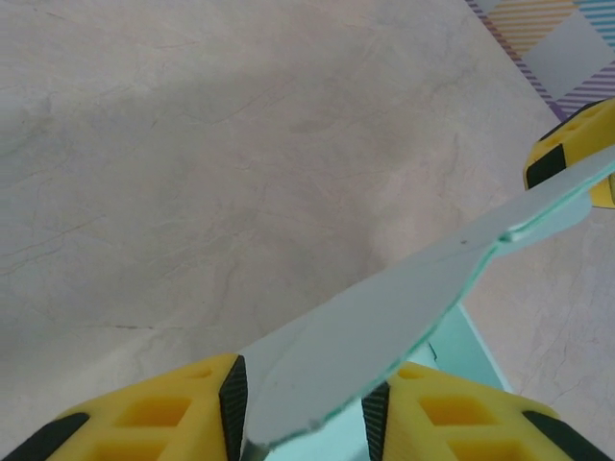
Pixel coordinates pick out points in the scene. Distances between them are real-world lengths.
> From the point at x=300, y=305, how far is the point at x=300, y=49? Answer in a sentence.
A string stretched from the point at x=300, y=305 to the point at x=300, y=49 would measure 0.232 meters.
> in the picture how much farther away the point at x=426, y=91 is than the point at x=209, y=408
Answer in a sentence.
The point at x=426, y=91 is more remote from the camera than the point at x=209, y=408 by 0.333 meters.
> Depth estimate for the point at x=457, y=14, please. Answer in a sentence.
The distance between the lens and the point at x=457, y=14 is 0.517 meters.
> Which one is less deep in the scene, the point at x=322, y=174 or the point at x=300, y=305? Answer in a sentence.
Depth-wise, of the point at x=322, y=174 and the point at x=300, y=305, the nearer is the point at x=300, y=305.
